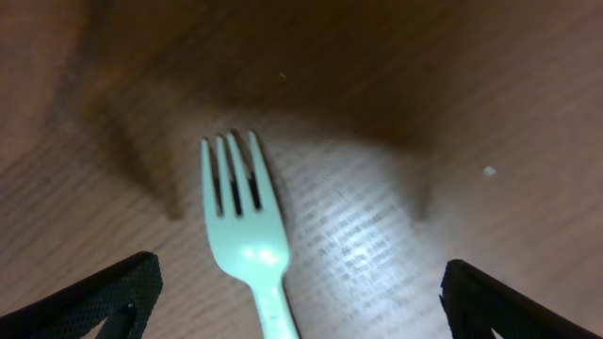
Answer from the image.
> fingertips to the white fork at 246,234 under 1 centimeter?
no
